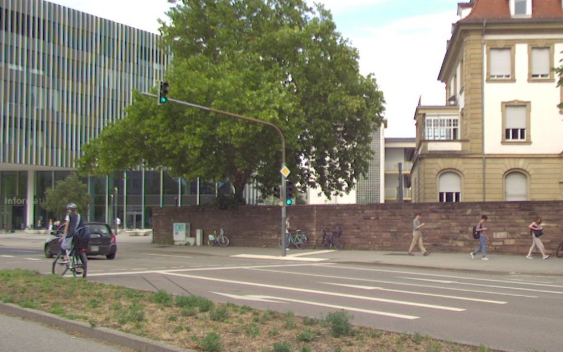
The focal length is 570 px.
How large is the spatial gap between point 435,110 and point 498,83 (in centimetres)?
629

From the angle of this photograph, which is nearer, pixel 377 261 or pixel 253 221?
pixel 377 261

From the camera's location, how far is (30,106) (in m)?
73.0

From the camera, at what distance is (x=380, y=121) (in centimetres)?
3564

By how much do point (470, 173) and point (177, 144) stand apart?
20.8m

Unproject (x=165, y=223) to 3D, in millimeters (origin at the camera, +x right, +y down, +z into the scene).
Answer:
(-7301, 2982, 37512)

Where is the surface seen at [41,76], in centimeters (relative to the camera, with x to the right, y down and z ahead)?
(-2906, -1175, 7415)

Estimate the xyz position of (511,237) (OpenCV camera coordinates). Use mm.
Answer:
(9638, 2517, 22729)

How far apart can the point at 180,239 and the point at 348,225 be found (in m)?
12.3

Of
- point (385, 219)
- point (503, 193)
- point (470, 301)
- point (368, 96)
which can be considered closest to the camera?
point (470, 301)

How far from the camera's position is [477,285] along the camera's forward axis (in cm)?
1407

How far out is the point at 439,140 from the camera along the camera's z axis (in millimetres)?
44329

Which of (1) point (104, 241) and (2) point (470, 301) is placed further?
(1) point (104, 241)

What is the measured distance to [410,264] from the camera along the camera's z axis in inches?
806

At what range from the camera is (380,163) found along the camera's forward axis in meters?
64.7

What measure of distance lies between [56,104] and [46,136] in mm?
4255

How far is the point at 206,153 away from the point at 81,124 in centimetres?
5343

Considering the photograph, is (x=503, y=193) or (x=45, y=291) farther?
(x=503, y=193)

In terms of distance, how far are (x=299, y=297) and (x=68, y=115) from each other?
71.3 metres

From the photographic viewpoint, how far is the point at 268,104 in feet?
91.0

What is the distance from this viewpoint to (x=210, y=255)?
29197mm

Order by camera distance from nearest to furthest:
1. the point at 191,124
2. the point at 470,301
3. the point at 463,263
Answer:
the point at 470,301 → the point at 463,263 → the point at 191,124

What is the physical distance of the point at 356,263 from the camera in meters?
21.3
